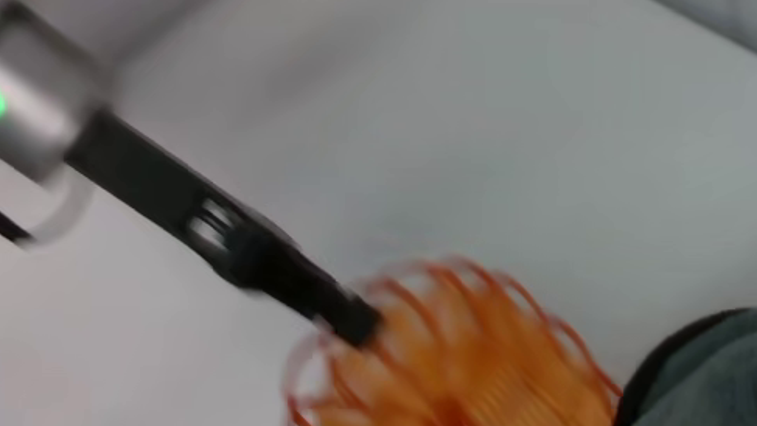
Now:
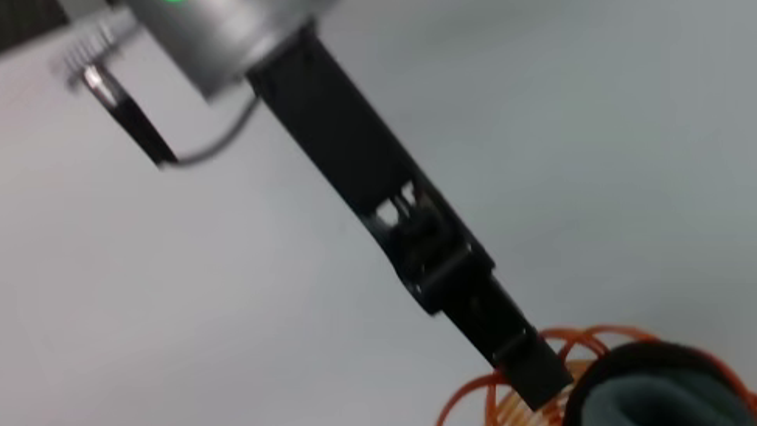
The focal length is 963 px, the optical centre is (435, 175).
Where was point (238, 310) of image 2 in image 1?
[171, 363]
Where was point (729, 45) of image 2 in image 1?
[524, 29]
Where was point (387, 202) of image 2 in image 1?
[196, 220]
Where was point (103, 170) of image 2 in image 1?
[29, 281]
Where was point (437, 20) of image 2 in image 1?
[285, 76]
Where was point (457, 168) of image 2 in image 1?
[328, 193]
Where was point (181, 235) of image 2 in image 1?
[108, 316]
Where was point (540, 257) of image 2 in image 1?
[410, 246]
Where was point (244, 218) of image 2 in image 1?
[158, 286]
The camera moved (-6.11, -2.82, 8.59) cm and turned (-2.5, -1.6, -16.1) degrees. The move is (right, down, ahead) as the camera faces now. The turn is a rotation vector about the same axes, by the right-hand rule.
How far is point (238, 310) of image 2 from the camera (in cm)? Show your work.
Match in image 1: (171, 363)
Lens distortion: small
Without the rotation = (171, 363) rotated by (2.5, 1.6, 16.1) degrees = (166, 243)
Parallax in x = 166 - 238 = -72 px
Pixels from centre = 166 - 435 = -269 px
Depth = (focal length · move right - pixels from centre · move ahead) / parallax = (963 · (-6.11) - (-269) · 8.59) / (-72) = (-5883.93 - (-2310.71)) / (-72) = -3573.22 / (-72) = 49.6 cm
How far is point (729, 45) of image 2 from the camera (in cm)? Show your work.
Match in image 1: (524, 29)
Lens distortion: small
Without the rotation = (524, 29) rotated by (2.5, 1.6, 16.1) degrees = (595, 20)
Parallax in x = 595 - 729 = -134 px
Pixels from centre = 595 - 435 = 160 px
Depth = (focal length · move right - pixels from centre · move ahead) / parallax = (963 · (-6.11) - 160 · 8.59) / (-134) = (-5883.93 - 1374.4) / (-134) = -7258.33 / (-134) = 54.2 cm
